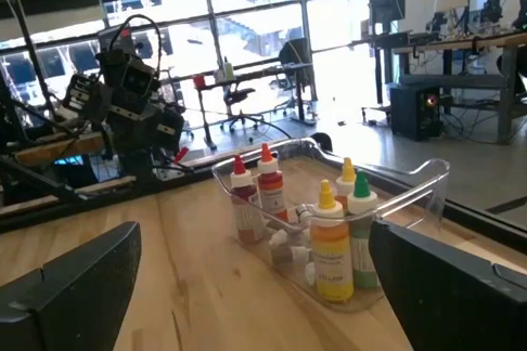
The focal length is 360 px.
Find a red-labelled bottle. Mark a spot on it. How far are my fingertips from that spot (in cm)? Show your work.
Where the fingertips would meet: at (264, 241), depth ≈ 10.9 cm
Red-labelled bottle: at (247, 215), depth ≈ 47.8 cm
Ahead = object depth − fingertip depth = 47.8 − 10.9 = 36.9 cm
Right of the fingertips ≈ 1.3 cm
Down from the fingertips ≈ 2.7 cm
Distance = √(ahead² + right² + down²) = √(36.9² + 1.3² + 2.7²) = 37.0 cm
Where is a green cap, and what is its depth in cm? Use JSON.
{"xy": [363, 192], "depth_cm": 33.4}
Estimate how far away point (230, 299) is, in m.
0.381
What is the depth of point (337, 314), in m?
0.331
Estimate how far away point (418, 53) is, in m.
3.354
